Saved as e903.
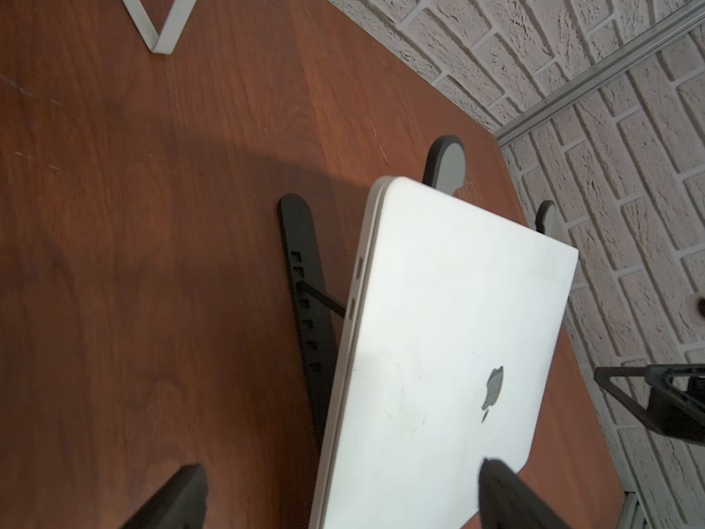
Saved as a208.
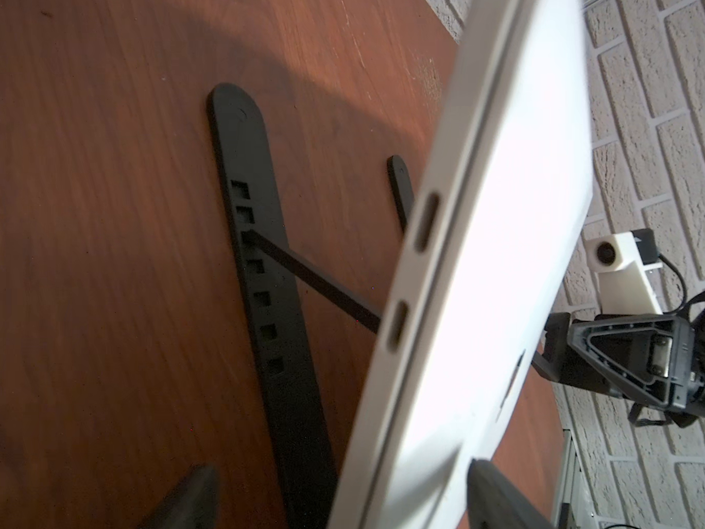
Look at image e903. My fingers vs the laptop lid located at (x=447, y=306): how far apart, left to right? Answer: My estimate is 2.1 inches right.
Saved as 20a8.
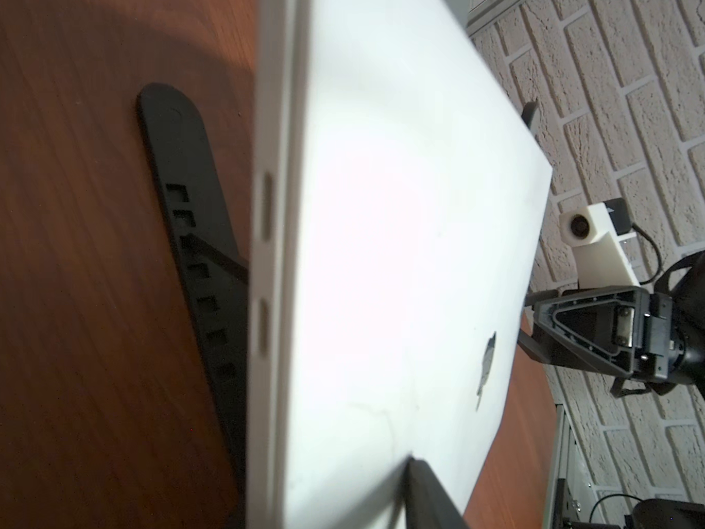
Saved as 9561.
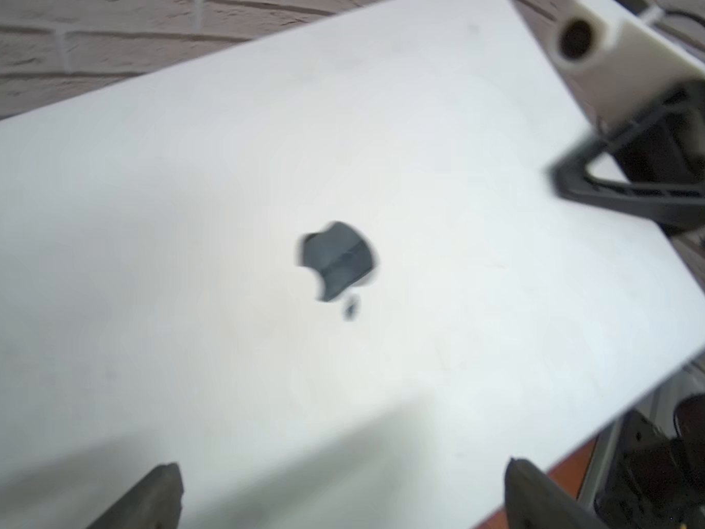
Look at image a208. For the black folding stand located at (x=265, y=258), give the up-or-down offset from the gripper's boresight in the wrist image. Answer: Roughly 0.9 inches up.
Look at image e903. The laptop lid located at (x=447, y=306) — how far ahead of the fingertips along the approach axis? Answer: I'd say 3.6 inches.
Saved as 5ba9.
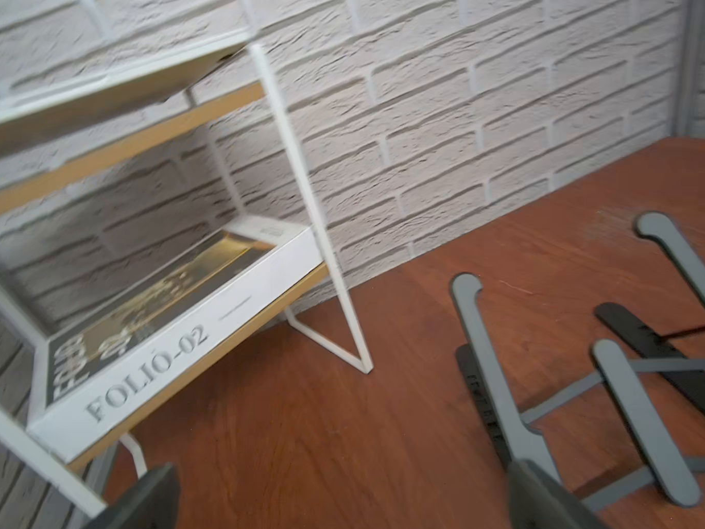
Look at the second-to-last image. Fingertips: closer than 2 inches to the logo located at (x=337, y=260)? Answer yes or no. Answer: no
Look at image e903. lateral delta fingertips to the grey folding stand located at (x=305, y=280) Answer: That's 1.1 inches left.
